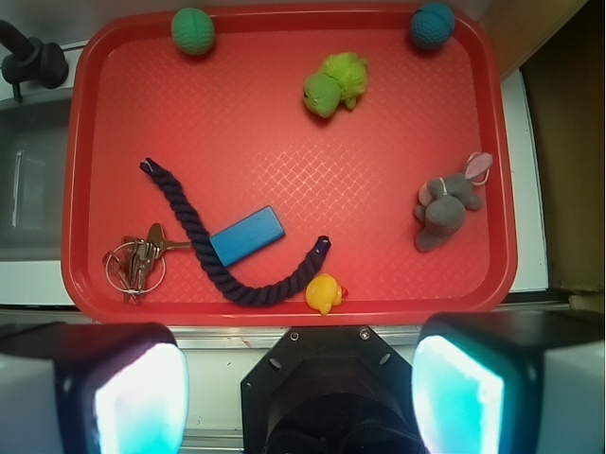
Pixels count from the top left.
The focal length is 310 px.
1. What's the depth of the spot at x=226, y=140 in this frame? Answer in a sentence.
Measured from the camera, the spot at x=226, y=140 is 30.2 cm away.
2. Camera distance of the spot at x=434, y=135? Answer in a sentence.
The camera is separated from the spot at x=434, y=135 by 29.7 cm.
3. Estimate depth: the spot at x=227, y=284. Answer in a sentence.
The depth at the spot at x=227, y=284 is 27.6 cm.
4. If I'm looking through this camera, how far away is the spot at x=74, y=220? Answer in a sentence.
The depth of the spot at x=74, y=220 is 28.7 cm.
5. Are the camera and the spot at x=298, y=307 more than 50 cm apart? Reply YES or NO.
NO
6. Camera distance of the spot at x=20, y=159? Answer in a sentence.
From where the picture was taken, the spot at x=20, y=159 is about 31.1 cm away.
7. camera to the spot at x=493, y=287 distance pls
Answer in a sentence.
The depth of the spot at x=493, y=287 is 27.5 cm.
